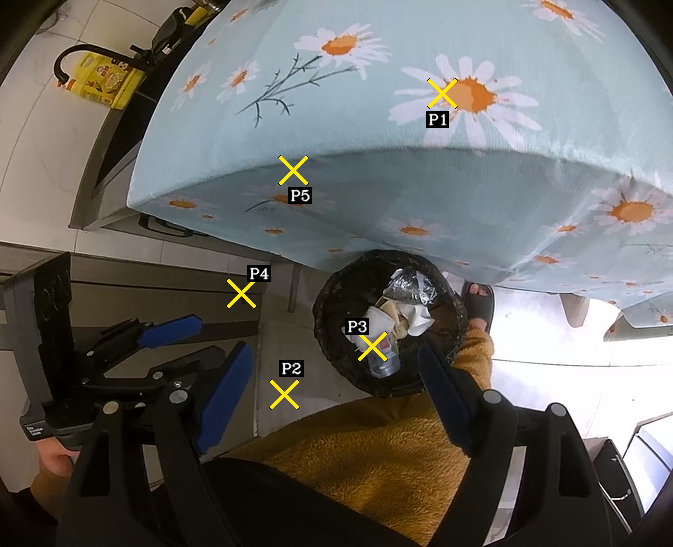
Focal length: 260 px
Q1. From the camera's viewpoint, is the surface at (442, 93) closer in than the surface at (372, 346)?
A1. Yes.

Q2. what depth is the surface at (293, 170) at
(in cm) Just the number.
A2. 11.2

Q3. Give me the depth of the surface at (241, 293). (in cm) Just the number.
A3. 105.8

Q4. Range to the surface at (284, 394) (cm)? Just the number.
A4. 112.8

